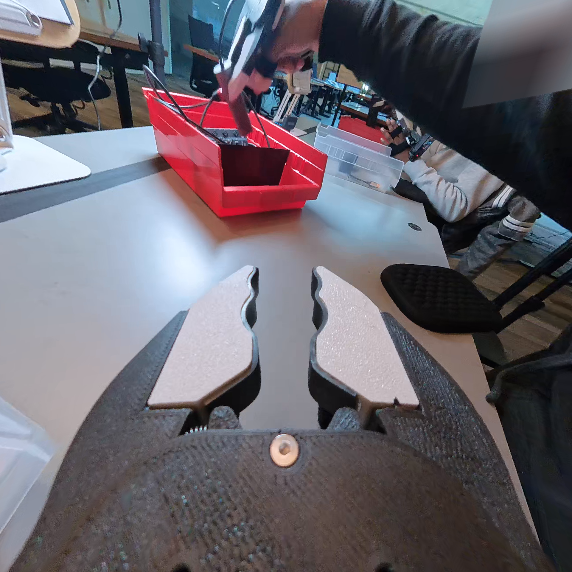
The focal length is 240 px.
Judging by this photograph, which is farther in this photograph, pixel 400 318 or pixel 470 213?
pixel 470 213

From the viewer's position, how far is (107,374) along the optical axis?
0.180 m

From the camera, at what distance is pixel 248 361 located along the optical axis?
74 millimetres

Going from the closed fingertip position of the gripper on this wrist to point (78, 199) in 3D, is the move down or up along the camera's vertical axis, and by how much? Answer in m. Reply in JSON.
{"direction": "up", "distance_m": 0.107}

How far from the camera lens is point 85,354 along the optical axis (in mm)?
187

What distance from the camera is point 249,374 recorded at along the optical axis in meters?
0.070

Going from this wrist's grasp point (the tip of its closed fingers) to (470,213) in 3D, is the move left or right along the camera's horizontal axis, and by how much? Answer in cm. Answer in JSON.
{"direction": "right", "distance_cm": 63.8}

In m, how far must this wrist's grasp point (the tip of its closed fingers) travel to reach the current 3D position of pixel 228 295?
0.051

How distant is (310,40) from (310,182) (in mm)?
192

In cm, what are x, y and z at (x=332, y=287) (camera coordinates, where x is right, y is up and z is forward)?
(2.1, -0.1, 10.8)

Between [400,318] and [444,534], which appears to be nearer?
[444,534]

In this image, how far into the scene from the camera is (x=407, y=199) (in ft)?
2.662

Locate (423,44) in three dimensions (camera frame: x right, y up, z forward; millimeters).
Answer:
(175, 307, 305)

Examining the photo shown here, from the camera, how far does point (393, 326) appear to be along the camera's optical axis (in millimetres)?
87

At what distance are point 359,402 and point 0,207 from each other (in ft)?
1.377

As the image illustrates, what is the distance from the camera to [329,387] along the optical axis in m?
0.069

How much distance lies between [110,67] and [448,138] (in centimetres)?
209.0

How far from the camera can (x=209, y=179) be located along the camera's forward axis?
0.351 m

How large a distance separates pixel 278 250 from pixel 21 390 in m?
0.286

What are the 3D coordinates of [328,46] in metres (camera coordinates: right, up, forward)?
(0.062, 0.349, 0.349)

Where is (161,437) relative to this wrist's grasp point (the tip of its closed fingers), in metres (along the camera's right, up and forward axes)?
(-0.028, -0.044, -0.089)

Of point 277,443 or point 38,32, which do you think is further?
point 38,32

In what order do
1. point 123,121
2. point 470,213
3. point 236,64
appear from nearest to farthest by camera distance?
1. point 236,64
2. point 470,213
3. point 123,121

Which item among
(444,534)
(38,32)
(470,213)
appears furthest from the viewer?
(470,213)

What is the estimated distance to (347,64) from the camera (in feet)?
1.180

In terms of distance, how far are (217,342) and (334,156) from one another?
794 millimetres

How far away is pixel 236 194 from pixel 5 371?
0.289 m
